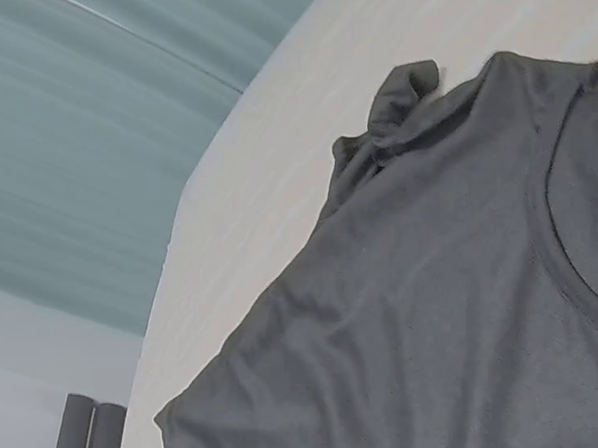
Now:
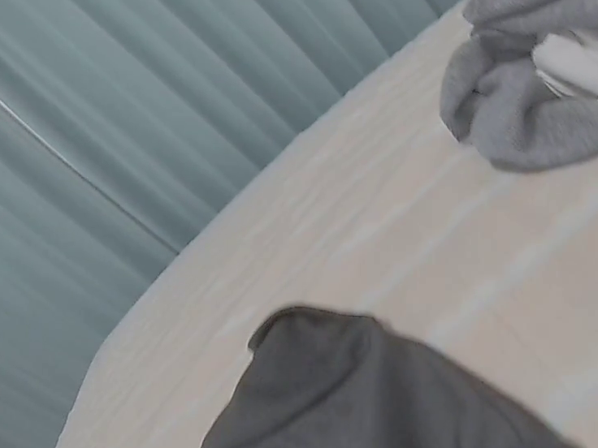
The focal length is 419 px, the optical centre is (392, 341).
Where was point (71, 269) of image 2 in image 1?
[143, 126]
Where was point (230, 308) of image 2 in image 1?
[325, 89]
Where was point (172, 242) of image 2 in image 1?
[233, 81]
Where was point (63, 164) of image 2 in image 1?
[118, 30]
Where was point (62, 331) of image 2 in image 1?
[143, 187]
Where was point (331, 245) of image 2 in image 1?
[409, 16]
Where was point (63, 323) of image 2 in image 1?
[143, 179]
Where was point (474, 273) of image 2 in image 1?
[518, 0]
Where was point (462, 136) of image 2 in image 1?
out of view
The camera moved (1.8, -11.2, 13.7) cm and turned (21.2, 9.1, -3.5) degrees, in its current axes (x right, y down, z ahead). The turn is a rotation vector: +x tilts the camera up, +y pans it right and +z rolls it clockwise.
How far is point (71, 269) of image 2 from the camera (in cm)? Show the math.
In image 1: (143, 126)
Lens distortion: too large to triangulate
Depth ~ 130.0 cm
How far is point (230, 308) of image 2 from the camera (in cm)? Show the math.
In image 1: (325, 89)
Lens distortion: too large to triangulate
Depth ~ 46.3 cm
